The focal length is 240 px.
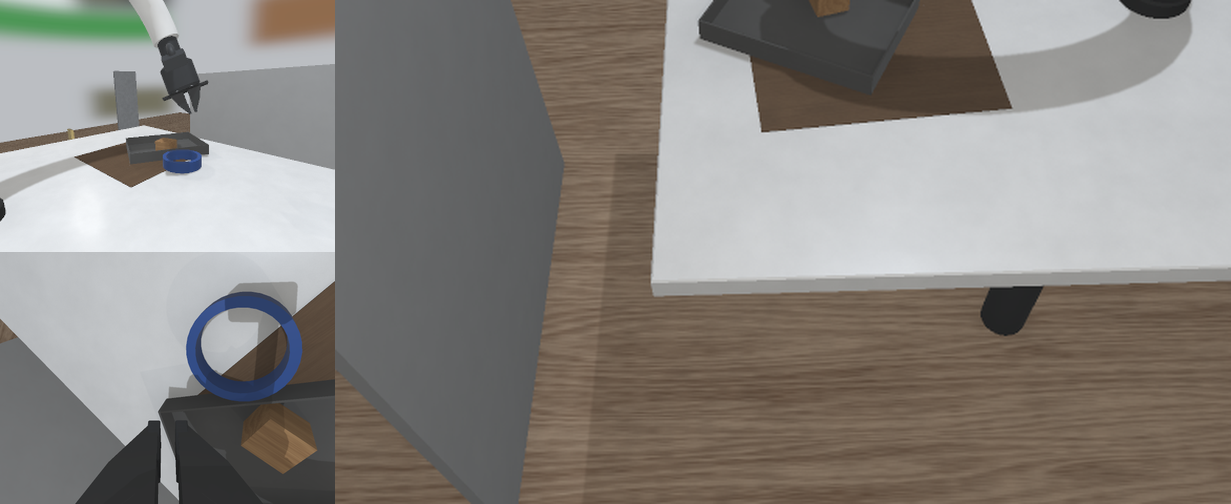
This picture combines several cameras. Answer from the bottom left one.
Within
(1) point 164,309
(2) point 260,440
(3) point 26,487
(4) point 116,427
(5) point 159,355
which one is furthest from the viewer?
(3) point 26,487

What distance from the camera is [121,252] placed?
0.733 feet

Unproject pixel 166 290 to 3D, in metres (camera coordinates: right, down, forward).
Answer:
(-0.001, -0.081, 0.225)

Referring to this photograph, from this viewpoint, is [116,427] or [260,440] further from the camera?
[116,427]

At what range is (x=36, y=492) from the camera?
0.535 metres

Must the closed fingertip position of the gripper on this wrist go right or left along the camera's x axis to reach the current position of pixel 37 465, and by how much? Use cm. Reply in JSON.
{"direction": "left", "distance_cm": 30.5}

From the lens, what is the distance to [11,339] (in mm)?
1501

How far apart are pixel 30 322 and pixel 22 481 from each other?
1.319ft

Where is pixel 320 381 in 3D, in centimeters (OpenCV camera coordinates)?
(13.6, 0.3, 21.2)

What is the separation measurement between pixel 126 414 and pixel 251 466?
163mm

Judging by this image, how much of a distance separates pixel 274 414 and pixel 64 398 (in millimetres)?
637

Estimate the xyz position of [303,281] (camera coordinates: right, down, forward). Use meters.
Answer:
(0.106, -0.074, 0.187)

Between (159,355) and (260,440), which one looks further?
(159,355)

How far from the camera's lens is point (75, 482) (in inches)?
23.77

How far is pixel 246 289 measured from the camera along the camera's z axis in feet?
0.663

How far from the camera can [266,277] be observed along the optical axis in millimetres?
194

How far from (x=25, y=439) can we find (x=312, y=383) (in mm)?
610

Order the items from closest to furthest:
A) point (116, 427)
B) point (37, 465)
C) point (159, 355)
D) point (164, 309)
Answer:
point (164, 309) < point (159, 355) < point (116, 427) < point (37, 465)

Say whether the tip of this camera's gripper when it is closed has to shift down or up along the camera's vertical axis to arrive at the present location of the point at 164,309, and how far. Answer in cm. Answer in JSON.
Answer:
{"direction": "up", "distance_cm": 9.6}

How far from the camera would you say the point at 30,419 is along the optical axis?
1.998 ft

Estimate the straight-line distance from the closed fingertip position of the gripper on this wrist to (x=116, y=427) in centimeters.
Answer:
21.4

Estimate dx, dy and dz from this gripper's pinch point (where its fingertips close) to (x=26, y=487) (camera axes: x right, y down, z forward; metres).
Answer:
(-0.309, 0.209, 0.396)

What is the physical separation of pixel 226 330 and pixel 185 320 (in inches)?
1.56

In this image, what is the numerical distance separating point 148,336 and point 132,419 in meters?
0.117

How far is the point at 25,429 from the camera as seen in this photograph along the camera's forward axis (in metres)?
0.588

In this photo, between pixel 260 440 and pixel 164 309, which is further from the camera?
pixel 164 309

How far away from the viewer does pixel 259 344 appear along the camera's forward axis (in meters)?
0.217
